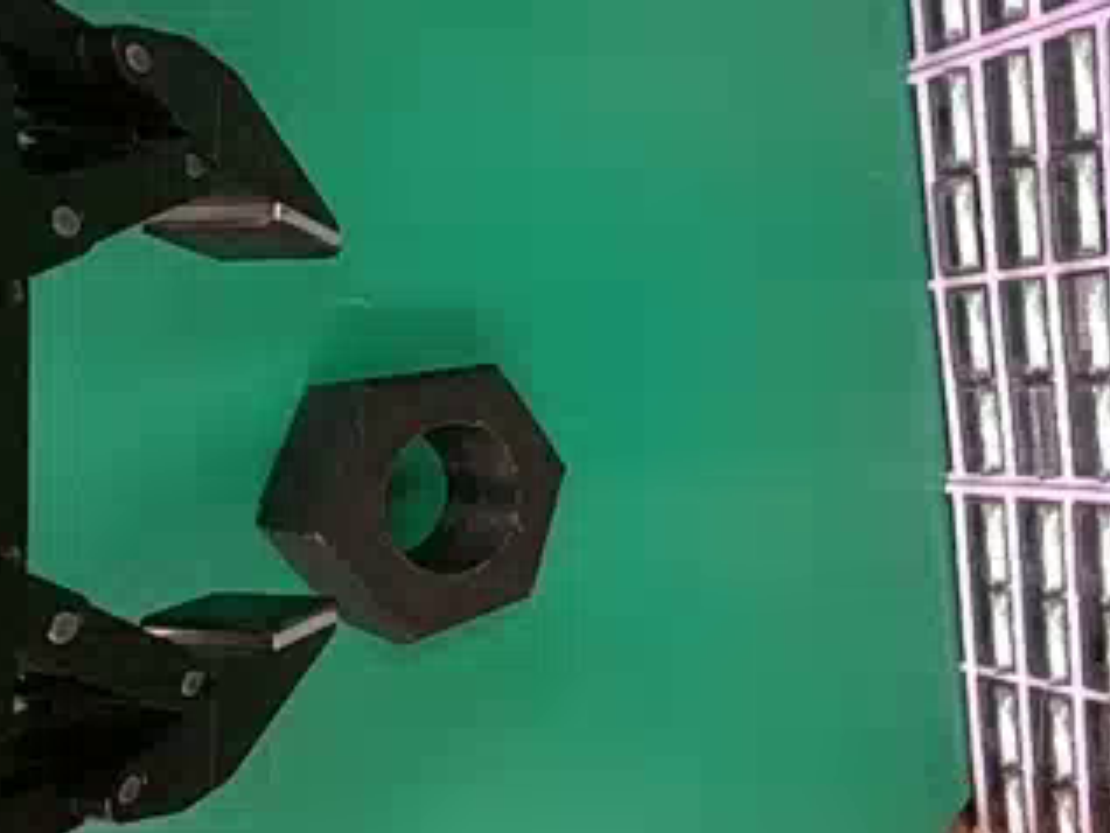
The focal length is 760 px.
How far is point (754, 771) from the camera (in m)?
0.438
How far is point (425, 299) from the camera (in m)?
0.296
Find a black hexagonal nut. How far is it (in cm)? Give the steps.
Location: (407, 593)
Opposite edges: (264, 526), (560, 489)
Apparent span = √((560 - 264)² + (526 - 489)²) = 298 px
True span ≈ 9.9 cm
Distance from the camera = focal length × true span / apparent span = 760 × 9.9 / 298 = 25.2 cm
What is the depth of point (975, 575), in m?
0.629
